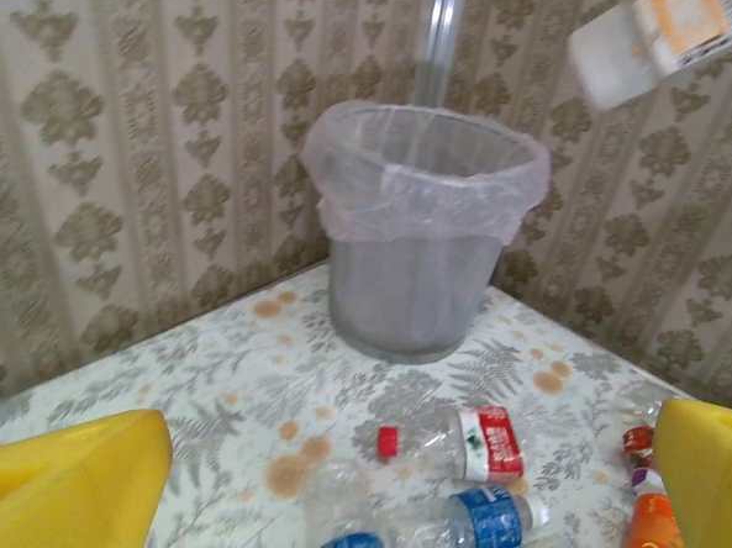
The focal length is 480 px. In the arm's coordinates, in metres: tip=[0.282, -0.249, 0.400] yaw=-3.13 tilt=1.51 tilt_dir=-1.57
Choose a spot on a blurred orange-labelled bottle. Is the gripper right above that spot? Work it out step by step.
Blurred orange-labelled bottle: pixel (679, 16)
Going straight down, the gripper lands: below the image
Gap right in the image ≈ 0.144 m
Gap up in the image ≈ 0.232 m
Image right, in the arm's axes = (cos(yaw), sin(yaw)) = (cos(-3.13), sin(-3.13)) = (-1.000, -0.012)
Image up, in the arm's axes = (-sin(yaw), cos(yaw)) = (0.012, -1.000)
Move = gap right * image right + gap up * image up = 0.144 * (-1.000, -0.012) + 0.232 * (0.012, -1.000) = (-0.141, -0.234) m
New position = tip + move = (0.282, -0.249) + (-0.141, -0.234) = (0.141, -0.483) m
Distance to move = sqrt((-0.141)^2 + (-0.234)^2) = 0.273 m
Lined up (within 0.02 m)? 0.273 >= 0.02, so no
